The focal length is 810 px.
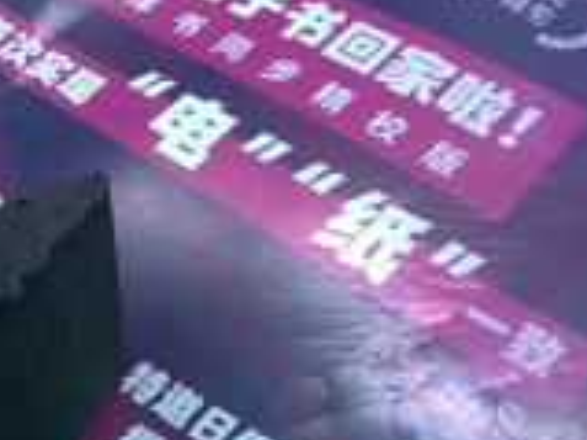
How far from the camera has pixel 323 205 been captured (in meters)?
0.11

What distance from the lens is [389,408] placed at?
100mm

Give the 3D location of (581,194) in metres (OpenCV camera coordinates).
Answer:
(0.041, -0.004, 0.110)

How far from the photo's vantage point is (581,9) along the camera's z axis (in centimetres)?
12.4

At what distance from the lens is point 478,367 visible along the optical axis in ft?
0.33

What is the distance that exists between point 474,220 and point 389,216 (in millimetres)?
12

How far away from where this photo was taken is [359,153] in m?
0.12

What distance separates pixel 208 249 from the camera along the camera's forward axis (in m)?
0.11

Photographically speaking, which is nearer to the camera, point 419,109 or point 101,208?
point 101,208

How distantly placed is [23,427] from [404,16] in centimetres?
8.5

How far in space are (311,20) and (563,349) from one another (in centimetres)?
6.4

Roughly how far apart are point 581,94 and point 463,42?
2.0 centimetres

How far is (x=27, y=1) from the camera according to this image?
136 mm

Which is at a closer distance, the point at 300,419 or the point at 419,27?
the point at 300,419

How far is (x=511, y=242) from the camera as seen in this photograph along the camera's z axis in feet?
0.35

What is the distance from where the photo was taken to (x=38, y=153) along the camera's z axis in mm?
123

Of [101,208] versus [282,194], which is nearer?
[101,208]

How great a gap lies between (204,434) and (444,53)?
6.6 centimetres

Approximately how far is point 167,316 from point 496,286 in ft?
0.14

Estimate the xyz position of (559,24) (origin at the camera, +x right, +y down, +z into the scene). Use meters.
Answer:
(0.042, -0.031, 0.123)

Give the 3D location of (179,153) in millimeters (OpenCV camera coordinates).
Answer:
(-17, -10, 120)
